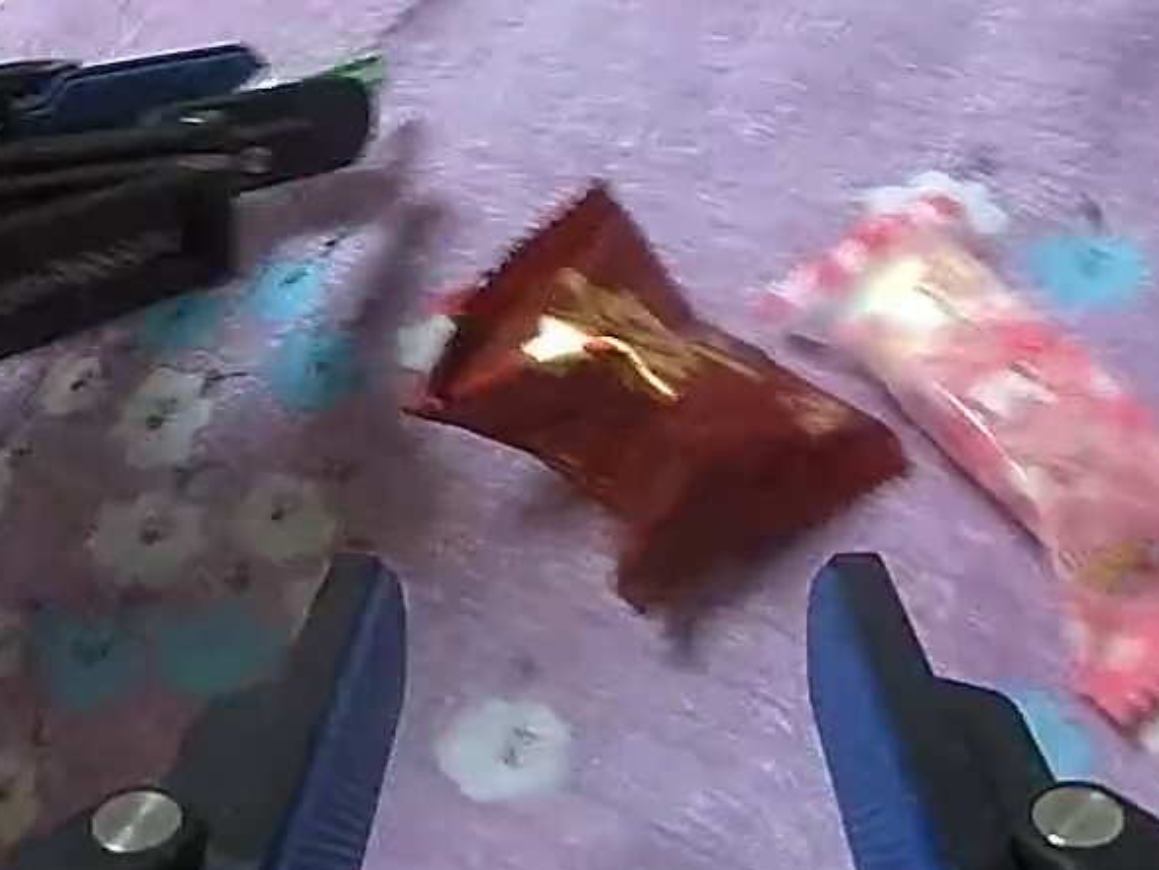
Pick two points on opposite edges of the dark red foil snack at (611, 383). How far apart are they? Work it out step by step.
Actual size ~ 6.2 cm
Opposite edges: (488, 274), (790, 544)
Size in the image = sqrt((790 - 488)**2 + (544 - 274)**2) = 405 px
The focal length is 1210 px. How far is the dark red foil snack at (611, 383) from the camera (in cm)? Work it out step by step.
Distance from the camera = focal length * actual size / size in the image = 1210 * 6.2 / 405 = 18.5 cm
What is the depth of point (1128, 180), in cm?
21.2
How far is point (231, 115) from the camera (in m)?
0.214
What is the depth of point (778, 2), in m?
0.275
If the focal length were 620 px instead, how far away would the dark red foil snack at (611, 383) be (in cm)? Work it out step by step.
Distance from the camera = focal length * actual size / size in the image = 620 * 6.2 / 405 = 9.5 cm
